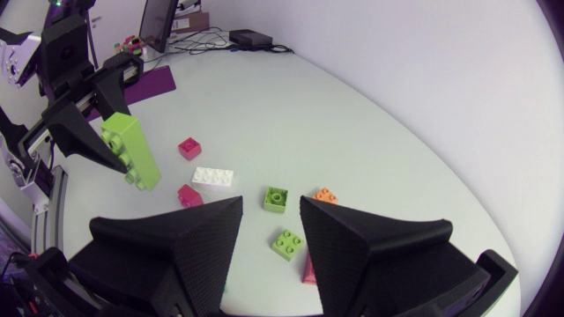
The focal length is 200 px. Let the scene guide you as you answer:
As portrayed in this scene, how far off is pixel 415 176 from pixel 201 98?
567 millimetres

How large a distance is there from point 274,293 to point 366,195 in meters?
0.226

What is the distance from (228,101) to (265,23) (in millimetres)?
745

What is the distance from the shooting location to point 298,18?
0.751 meters

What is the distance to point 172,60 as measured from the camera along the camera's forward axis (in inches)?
28.43

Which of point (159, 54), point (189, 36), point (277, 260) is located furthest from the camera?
point (189, 36)

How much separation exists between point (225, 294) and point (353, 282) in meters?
0.208

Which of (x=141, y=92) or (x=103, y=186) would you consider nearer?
(x=103, y=186)

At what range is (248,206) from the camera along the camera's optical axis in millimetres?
294

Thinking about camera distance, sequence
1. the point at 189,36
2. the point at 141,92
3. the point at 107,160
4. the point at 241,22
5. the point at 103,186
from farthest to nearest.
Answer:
1. the point at 241,22
2. the point at 189,36
3. the point at 141,92
4. the point at 103,186
5. the point at 107,160

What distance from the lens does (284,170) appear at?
1.157ft

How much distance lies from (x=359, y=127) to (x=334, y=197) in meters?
0.252

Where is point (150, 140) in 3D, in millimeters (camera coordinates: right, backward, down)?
(-266, -371, -17)

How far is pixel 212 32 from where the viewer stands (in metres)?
1.107

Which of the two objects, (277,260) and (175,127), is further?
(175,127)

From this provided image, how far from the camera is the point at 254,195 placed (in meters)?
0.309

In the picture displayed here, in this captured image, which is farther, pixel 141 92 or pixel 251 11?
pixel 251 11

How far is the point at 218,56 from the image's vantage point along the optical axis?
75.1 centimetres

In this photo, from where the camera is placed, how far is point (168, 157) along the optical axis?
0.345 m

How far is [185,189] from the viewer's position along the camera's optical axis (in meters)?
0.261

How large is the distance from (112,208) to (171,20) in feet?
2.245

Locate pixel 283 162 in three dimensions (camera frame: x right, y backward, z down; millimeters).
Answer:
(16, -365, 26)

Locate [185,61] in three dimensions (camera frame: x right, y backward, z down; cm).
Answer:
(-36.4, -70.9, -35.7)
